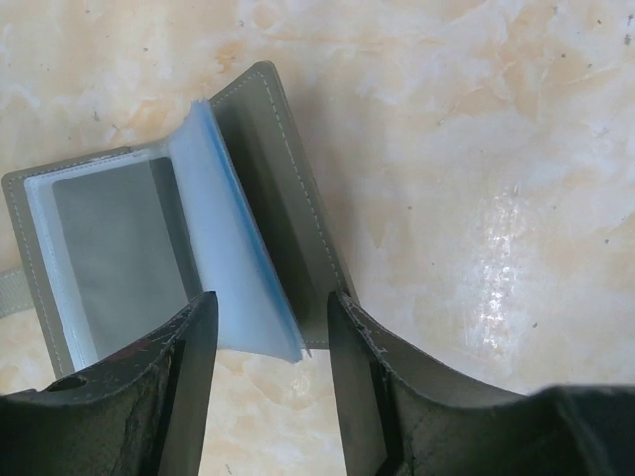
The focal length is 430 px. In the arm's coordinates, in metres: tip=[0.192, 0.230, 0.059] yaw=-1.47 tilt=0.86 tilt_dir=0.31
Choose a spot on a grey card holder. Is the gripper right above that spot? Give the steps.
Grey card holder: pixel (130, 243)
Going straight down, the gripper lands at: (272, 300)
Gap right in the picture ≈ -0.070 m
Gap up in the picture ≈ 0.017 m
Picture right, in the arm's axes = (cos(yaw), sin(yaw)) = (cos(-1.47), sin(-1.47)) = (0.101, -0.995)
Picture up, in the arm's axes = (-sin(yaw), cos(yaw)) = (0.995, 0.101)
Move = gap right × picture right + gap up × picture up = -0.070 × (0.101, -0.995) + 0.017 × (0.995, 0.101) = (0.010, 0.071) m
Target = tip + move = (0.192, 0.230) + (0.010, 0.071) = (0.202, 0.301) m
Length of the move = √(0.010² + 0.071²) = 0.072 m
Lined up (within 0.02 m)? 0.072 ≥ 0.02, so no
